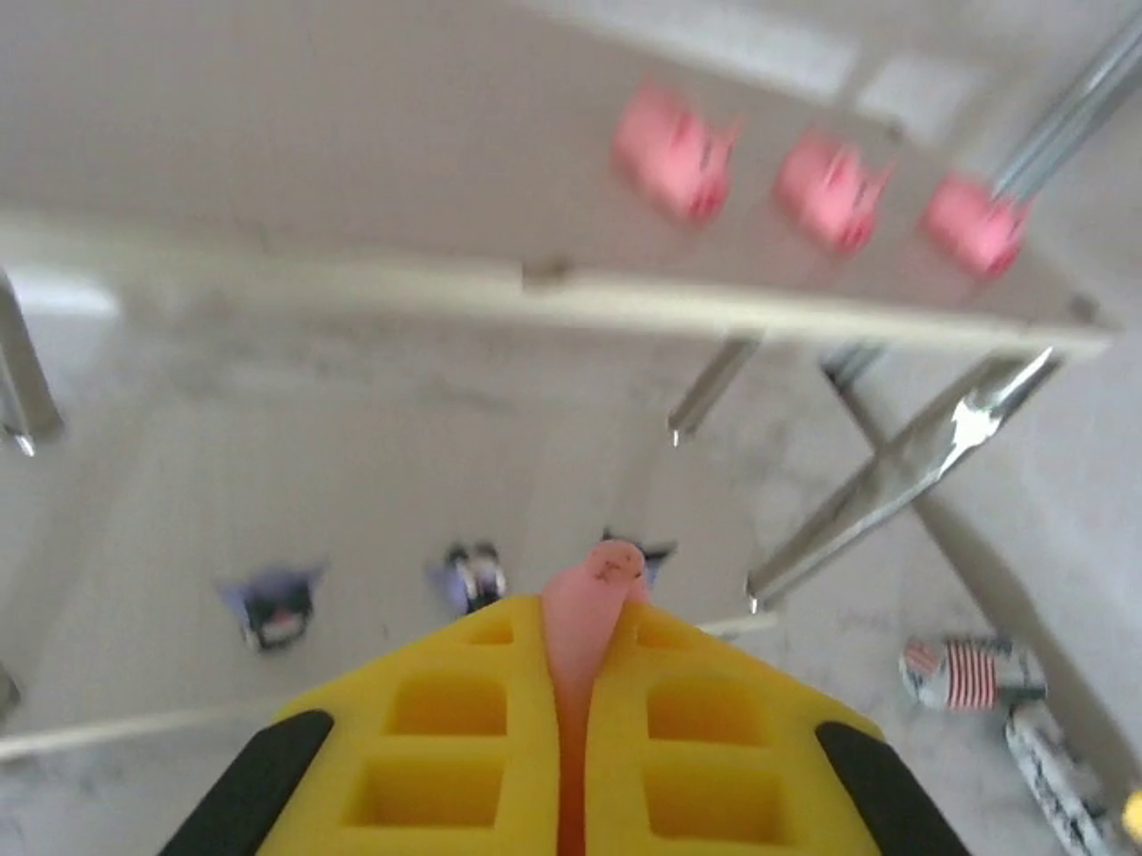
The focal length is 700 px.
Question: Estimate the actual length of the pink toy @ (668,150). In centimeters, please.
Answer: Approximately 4.3 centimeters.

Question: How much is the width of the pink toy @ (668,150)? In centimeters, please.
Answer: Approximately 2.9 centimeters.

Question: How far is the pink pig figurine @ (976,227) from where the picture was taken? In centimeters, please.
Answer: Approximately 30.0 centimeters.

